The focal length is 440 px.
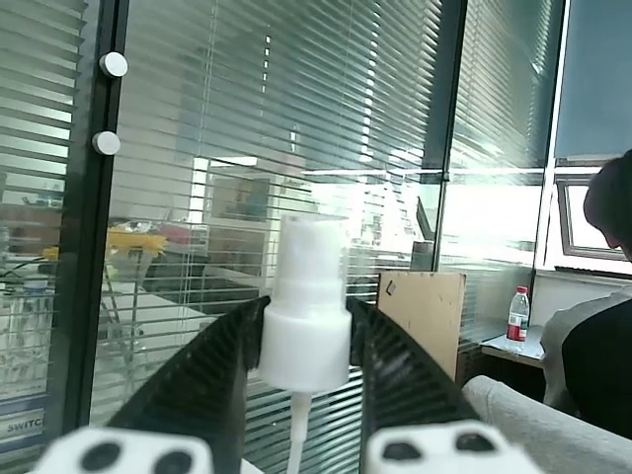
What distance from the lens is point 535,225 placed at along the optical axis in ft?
5.341

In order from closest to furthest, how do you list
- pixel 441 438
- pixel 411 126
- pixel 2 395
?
pixel 441 438, pixel 2 395, pixel 411 126

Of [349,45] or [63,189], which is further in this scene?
[349,45]

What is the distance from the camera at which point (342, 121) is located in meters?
0.878

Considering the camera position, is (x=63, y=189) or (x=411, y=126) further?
(x=411, y=126)

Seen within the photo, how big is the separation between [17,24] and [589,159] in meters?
1.705

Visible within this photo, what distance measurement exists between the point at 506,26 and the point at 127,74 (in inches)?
45.70

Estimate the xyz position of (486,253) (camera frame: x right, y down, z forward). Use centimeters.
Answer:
(48.9, 4.8, 134.8)

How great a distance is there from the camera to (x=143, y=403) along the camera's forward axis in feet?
0.281

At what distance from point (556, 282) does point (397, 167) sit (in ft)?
3.150

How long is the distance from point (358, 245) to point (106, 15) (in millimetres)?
596

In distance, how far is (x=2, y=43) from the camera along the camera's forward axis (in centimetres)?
48.9

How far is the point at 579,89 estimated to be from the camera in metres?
1.628

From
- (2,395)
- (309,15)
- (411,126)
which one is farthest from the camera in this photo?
(411,126)

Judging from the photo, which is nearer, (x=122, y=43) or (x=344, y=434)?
(x=122, y=43)

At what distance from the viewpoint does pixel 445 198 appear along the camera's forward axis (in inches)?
45.86

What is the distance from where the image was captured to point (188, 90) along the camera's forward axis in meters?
0.647

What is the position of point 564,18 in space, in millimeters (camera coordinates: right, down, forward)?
(874, -799, 1624)

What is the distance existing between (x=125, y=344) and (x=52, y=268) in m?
0.152

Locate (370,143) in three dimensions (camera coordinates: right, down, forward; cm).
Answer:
(9.8, -19.8, 94.2)

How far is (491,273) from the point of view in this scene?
1.378m

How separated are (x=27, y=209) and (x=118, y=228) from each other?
106mm

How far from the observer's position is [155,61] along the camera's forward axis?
608 mm
